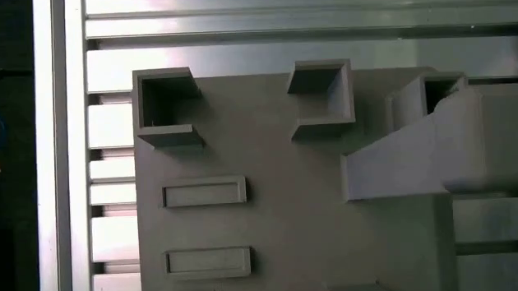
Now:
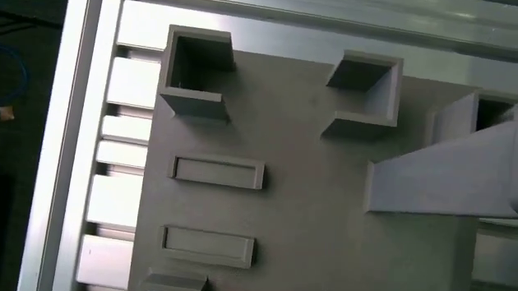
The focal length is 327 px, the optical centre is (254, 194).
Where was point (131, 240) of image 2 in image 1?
[138, 271]
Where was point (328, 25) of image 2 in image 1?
[278, 36]
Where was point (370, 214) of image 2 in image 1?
[350, 203]
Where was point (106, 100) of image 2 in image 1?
[88, 147]
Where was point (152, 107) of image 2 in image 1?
[132, 145]
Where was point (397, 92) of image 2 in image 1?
[350, 90]
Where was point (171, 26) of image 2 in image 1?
[134, 72]
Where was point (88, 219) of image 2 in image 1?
[94, 259]
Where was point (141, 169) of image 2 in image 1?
[134, 204]
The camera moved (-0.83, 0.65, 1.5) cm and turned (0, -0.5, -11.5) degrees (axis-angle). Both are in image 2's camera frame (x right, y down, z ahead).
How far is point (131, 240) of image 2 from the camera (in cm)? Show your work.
Same point in image 1: (138, 271)
Lens distortion: small
Corrected for the turn = (138, 271) rotated by (0, 0.5, 11.5) degrees = (128, 246)
Parallax in y = 246 - 240 = 6 px, too small to triangulate
Estimated depth: about 21.2 cm
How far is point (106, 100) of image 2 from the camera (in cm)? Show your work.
Same point in image 1: (88, 147)
Lens distortion: small
Corrected for the turn = (88, 147) rotated by (0, 0.5, 11.5) degrees = (104, 115)
Parallax in y = 115 - 100 = 15 px
Pixels from centre = 115 - 194 = -79 px
Depth = (focal length * move down - pixels from centre * move ahead) / parallax = (327 * 0.65 - (-79) * 1.5) / 15 = (212.55 - (-118.5)) / 15 = 331.05 / 15 = 22.1 cm
